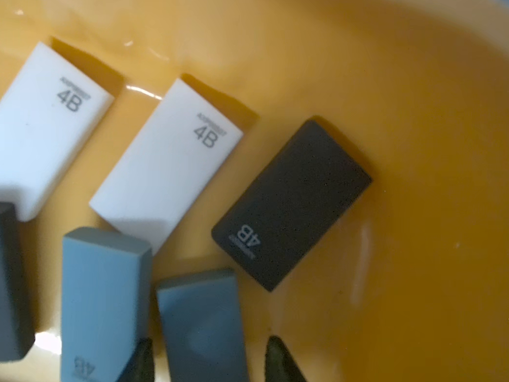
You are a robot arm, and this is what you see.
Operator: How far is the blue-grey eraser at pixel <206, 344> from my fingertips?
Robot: 0.2 inches
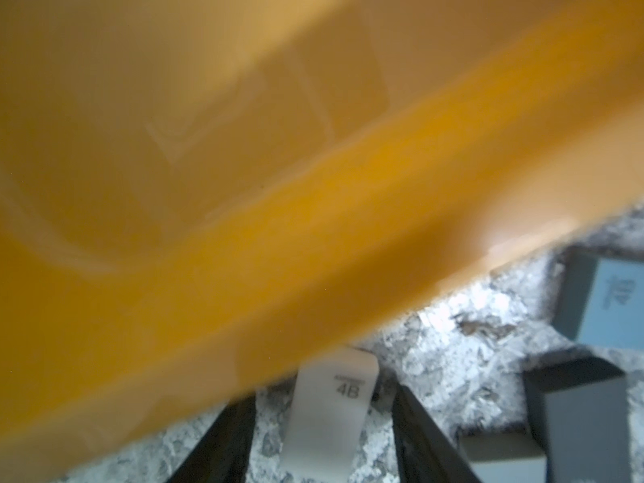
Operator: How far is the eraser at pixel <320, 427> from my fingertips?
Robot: 0.3 inches
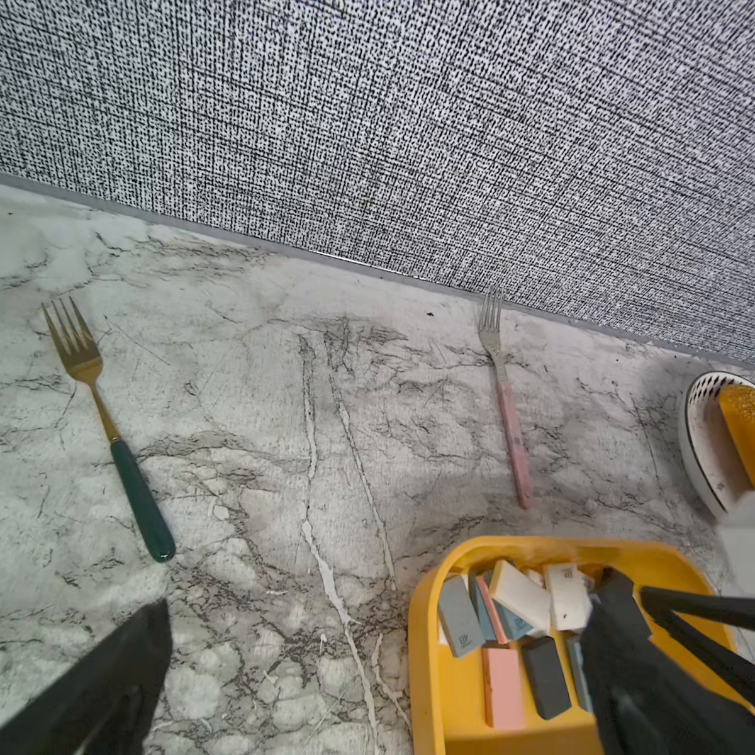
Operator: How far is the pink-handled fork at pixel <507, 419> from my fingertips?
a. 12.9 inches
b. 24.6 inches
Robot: a
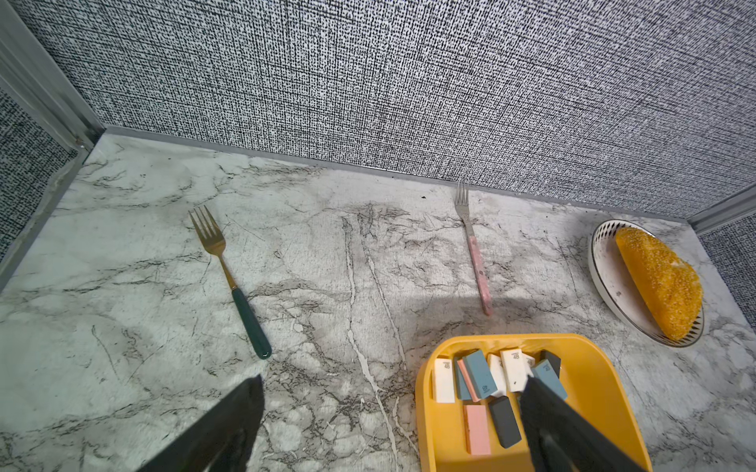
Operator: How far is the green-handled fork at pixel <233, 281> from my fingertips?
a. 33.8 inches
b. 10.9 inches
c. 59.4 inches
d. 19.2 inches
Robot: b
